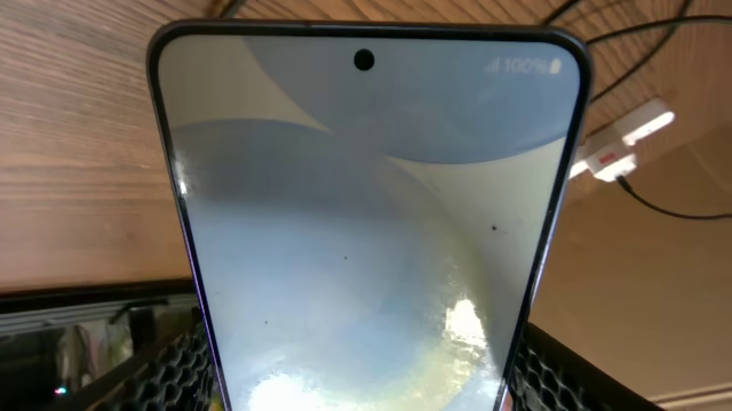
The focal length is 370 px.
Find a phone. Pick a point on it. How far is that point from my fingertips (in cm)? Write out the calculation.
Where the fingertips would meet: at (363, 337), depth: about 9.5 cm
Phone: at (366, 228), depth: about 7.5 cm
Forward = object depth - fingertip depth = 7.5 - 9.5 = -2.0 cm
Right of the fingertips: about 0.1 cm
Down from the fingertips: about -2.9 cm
Straight-line distance = sqrt(forward^2 + right^2 + down^2) = sqrt((-2.0)^2 + 0.1^2 + (-2.9)^2) = 3.5 cm
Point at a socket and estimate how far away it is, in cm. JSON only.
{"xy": [635, 126], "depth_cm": 45.2}
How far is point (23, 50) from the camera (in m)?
0.15
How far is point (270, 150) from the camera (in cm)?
6.9
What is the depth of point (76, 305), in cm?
35.4
